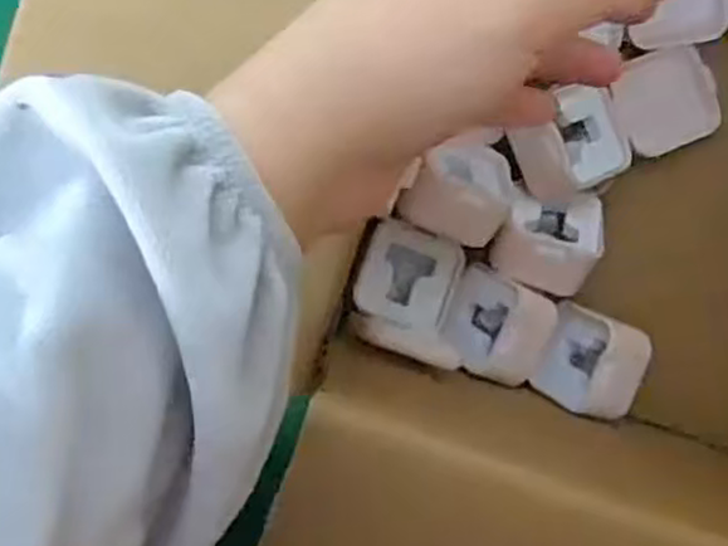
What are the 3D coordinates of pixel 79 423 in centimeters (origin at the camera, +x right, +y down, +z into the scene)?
(-5.6, 2.9, 17.2)

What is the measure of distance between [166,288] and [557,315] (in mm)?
348

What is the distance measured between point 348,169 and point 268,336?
0.046 meters

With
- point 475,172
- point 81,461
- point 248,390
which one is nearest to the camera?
point 81,461

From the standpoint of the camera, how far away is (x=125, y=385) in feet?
0.592

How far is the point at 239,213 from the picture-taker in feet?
0.622

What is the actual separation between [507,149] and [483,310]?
0.092 metres

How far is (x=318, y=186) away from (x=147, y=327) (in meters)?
0.055

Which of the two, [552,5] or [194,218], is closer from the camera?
[194,218]

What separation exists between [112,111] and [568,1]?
10.6 centimetres

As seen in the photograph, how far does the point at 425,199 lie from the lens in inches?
17.66

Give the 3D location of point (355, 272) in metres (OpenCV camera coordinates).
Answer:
(-0.005, 0.000, 0.481)

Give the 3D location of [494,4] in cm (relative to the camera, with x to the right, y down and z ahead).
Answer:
(3.0, -6.1, 20.1)

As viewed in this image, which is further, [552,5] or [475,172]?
[475,172]

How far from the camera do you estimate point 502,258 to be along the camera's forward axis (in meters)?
0.492

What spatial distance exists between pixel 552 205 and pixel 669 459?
0.175 meters

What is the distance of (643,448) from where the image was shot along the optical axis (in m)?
0.537

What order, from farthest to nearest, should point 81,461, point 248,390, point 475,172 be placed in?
1. point 475,172
2. point 248,390
3. point 81,461

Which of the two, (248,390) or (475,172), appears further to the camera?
(475,172)

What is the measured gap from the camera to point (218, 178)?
0.612ft

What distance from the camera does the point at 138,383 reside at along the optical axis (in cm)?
18.3

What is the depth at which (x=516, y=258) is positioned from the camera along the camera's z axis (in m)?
0.486

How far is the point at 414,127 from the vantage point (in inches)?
8.40
